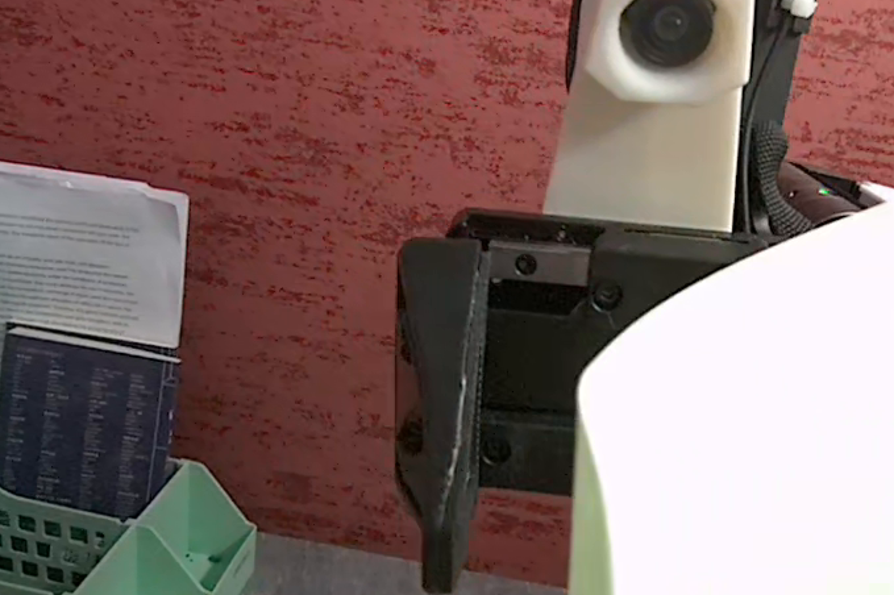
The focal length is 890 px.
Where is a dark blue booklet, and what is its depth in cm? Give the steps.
Position in the image: (87, 394)
Edge pixels: (73, 505), (97, 337)
Span in the image = √((97 - 73)² + (505 - 337)²) = 170 px
True span ≈ 12.8 cm
Distance from the camera = focal length · true span / span in the image = 890 · 12.8 / 170 = 67.0 cm
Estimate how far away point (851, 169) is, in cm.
71.7
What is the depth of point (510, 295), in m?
0.238
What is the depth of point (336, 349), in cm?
78.8
